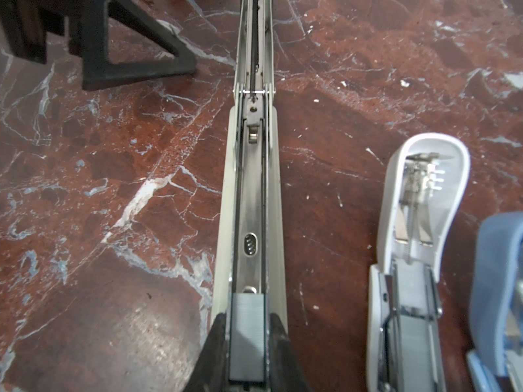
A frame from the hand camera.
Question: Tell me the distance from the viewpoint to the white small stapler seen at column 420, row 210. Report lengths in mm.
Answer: 106 mm

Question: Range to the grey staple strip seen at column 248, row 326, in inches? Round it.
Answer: 3 in

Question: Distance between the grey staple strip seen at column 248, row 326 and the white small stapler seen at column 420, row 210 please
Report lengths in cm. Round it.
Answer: 9 cm

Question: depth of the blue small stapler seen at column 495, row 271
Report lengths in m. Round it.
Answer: 0.09 m

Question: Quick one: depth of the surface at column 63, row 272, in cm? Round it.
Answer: 12 cm

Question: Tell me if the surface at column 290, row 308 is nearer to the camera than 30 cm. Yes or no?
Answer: yes

